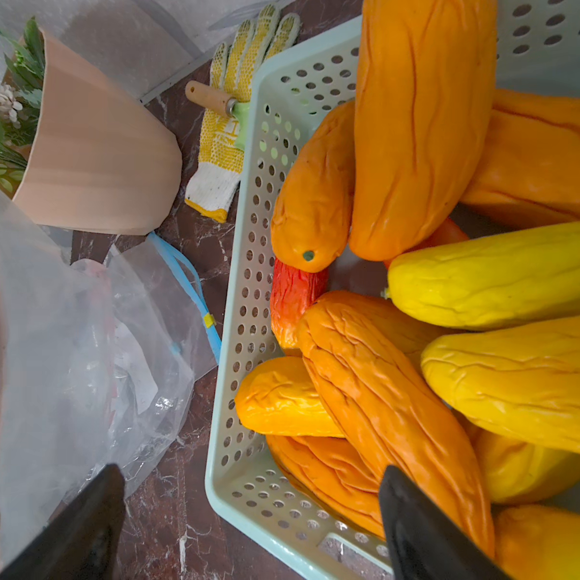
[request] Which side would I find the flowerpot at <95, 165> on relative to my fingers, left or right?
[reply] Pretty sure it's left.
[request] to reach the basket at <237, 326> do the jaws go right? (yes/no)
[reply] no
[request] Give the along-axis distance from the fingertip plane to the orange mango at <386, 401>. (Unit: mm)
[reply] Around 68 mm forward.
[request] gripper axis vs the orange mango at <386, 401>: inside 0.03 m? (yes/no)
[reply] no
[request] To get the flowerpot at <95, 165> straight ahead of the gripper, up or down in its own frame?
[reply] In the end effector's frame, pointing straight at the flowerpot at <95, 165> requires the gripper to move up.
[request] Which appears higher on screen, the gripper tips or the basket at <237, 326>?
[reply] The basket at <237, 326> is higher in the picture.
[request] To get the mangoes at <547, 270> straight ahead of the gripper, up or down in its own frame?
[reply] In the gripper's frame, pointing straight at the mangoes at <547, 270> requires the gripper to move up.
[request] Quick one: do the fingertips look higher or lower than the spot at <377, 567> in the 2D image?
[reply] The fingertips are higher in the 2D image.
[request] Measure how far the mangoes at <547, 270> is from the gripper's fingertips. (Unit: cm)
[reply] The gap is 15.7 cm.
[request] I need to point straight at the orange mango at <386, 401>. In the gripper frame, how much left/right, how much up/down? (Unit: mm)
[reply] Move the gripper 72 mm right and 38 mm down.
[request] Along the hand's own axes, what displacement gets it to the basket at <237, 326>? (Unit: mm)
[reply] The fingertips will meet the basket at <237, 326> after a gripper-frame move of 11 mm left, 58 mm down and 168 mm forward.
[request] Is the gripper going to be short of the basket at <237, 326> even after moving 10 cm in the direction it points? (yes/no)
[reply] yes
